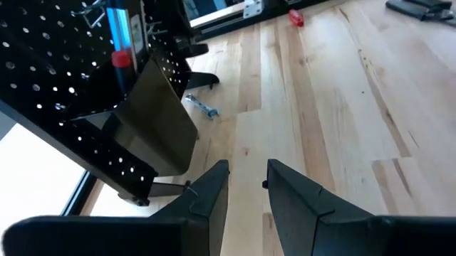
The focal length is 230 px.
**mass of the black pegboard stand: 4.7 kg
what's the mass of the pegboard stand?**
The pegboard stand has a mass of 4.7 kg.

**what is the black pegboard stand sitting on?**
a light wood tabletop

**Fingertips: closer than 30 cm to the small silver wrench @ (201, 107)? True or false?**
false

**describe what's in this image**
A wrist-camera view of a dark gripper over a light wood surface, with a black perforated stand holding a bin on the left and a few small items further back.

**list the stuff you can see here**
A black gripper, a black pegboard stand with a bin, a blue item with a red part, a small silver metal tool, a small red object and a wood tabletop.

